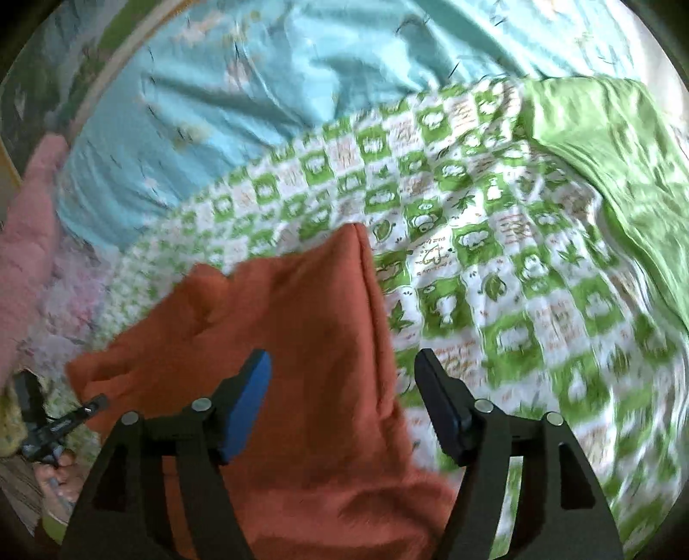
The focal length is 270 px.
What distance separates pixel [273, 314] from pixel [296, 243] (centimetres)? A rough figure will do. roughly 9 centimetres
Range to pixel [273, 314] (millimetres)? roughly 238 millimetres
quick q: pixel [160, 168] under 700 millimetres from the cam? yes
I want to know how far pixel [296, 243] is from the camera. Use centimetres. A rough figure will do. roughly 29 centimetres
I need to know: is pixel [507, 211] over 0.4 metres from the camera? no
